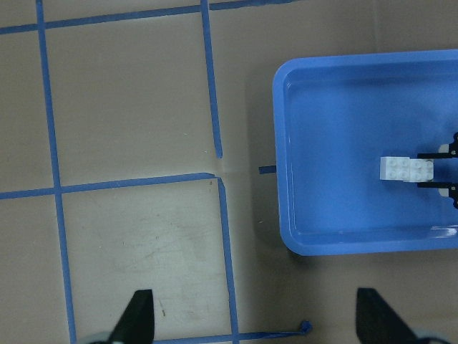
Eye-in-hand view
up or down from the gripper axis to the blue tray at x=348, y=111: Up.
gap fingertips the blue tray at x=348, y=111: 38 centimetres.
